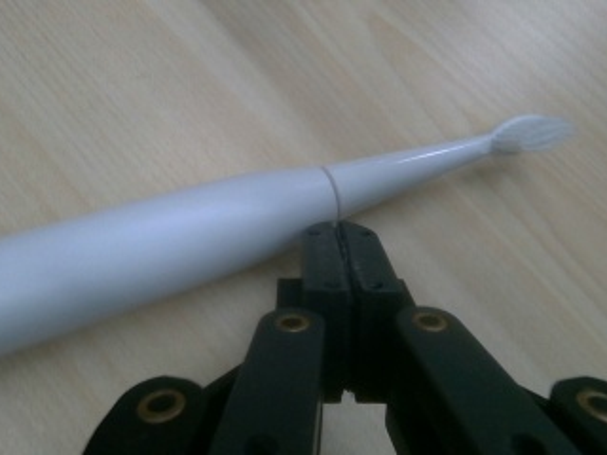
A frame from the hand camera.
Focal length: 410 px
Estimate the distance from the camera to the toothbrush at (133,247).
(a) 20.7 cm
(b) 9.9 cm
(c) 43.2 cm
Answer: b
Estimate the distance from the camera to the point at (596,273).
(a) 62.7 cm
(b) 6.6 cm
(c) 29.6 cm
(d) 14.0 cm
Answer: d
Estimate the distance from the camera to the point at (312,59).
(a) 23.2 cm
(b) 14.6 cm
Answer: b
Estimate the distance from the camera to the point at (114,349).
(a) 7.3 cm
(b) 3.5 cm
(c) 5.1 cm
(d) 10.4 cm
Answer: d
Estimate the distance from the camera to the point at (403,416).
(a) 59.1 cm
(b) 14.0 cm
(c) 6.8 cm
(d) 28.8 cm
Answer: c
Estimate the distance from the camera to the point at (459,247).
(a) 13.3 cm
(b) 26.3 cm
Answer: a
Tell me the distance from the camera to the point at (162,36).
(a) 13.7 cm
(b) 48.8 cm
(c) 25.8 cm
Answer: a
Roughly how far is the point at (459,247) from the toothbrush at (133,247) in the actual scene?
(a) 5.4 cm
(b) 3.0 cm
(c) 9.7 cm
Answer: c
